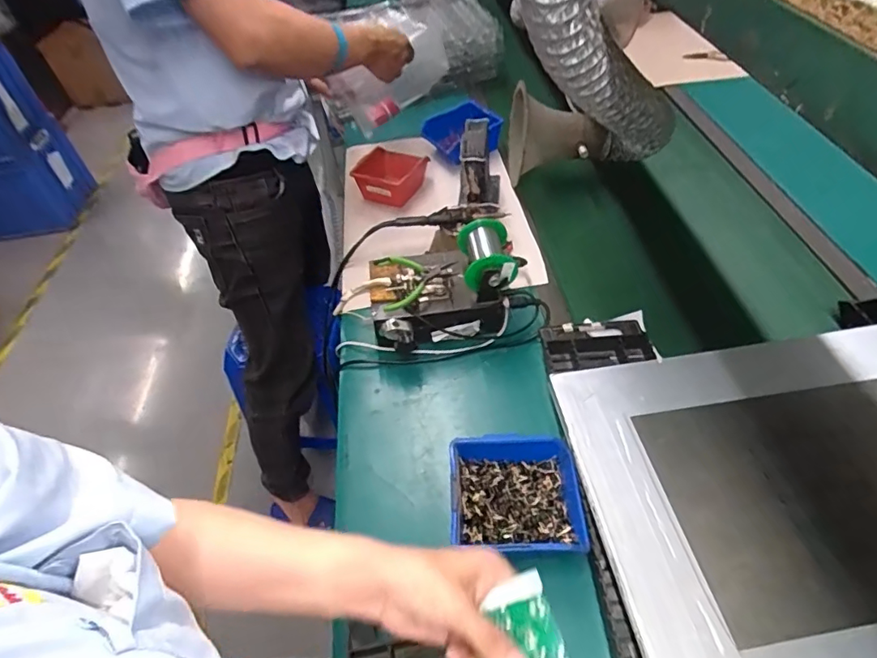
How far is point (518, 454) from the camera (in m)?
0.50
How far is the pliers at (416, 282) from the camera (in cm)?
68.1
